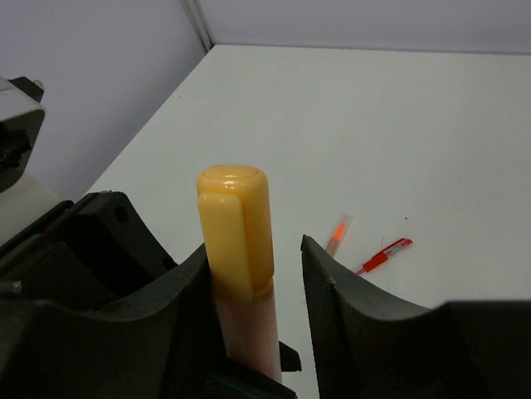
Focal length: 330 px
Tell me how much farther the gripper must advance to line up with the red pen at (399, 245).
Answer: It's 12.7 centimeters.
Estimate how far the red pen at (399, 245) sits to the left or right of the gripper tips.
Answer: 16.5 centimeters right, more or less.
